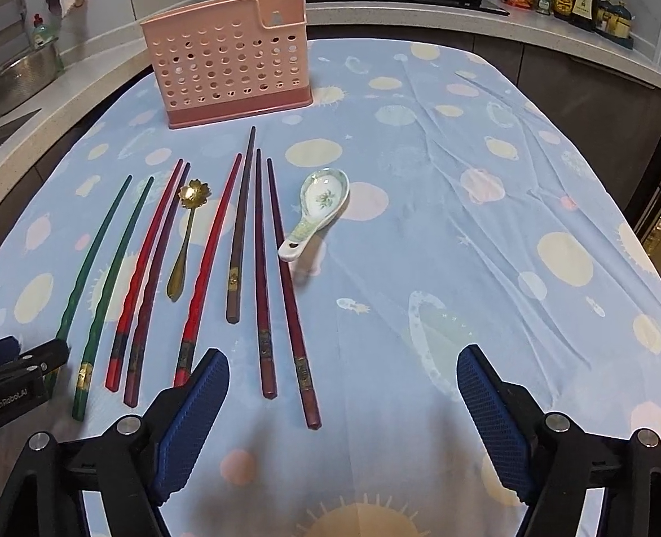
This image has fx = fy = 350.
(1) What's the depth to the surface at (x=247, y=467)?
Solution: about 15.2 centimetres
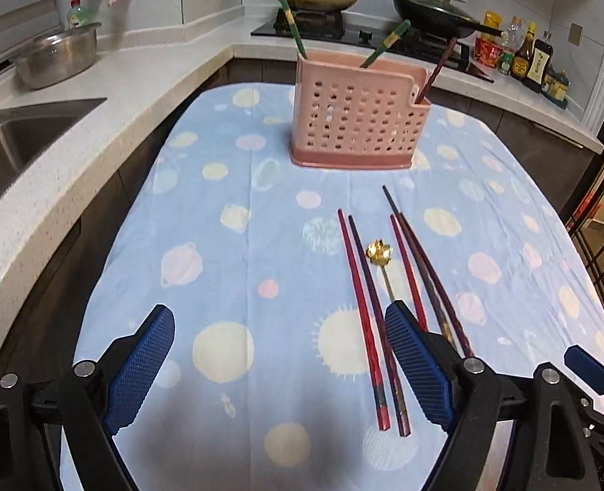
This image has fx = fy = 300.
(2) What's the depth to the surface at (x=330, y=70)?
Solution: about 29.3 centimetres
